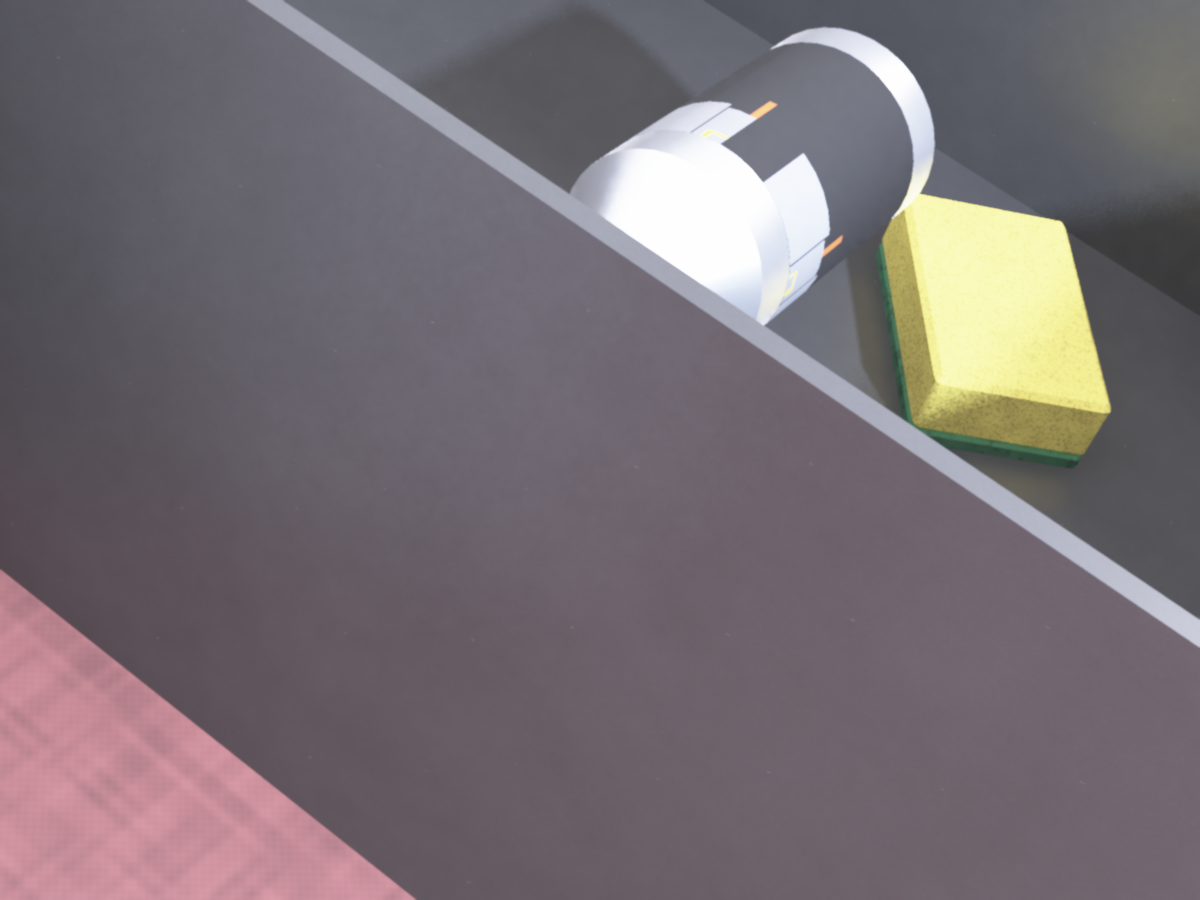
How far apart, point to point, are the spot at (106, 421) and the bottle at (773, 169)? They're about 7.9 inches apart.
How far apart, point to point, are the sponge at (990, 332) and the spot at (463, 859)? They're about 11.0 inches apart.
How far apart, point to point, are the spot at (405, 687) and the spot at (1019, 384)? They're about 10.8 inches apart.
